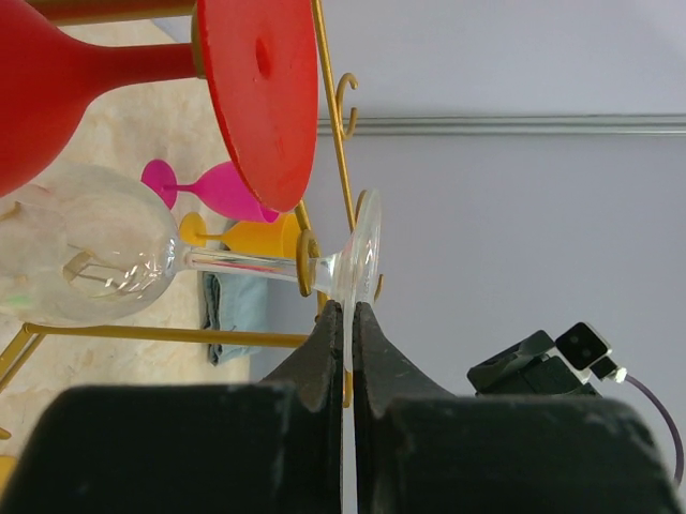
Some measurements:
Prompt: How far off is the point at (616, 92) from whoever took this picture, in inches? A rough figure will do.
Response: 27 in

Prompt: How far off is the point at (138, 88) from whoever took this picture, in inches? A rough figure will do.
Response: 20 in

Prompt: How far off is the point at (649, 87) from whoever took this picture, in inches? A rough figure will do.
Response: 26 in

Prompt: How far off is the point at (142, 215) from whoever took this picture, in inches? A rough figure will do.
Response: 6 in

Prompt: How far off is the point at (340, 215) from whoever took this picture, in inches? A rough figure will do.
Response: 36 in

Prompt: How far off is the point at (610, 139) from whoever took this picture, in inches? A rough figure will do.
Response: 31 in

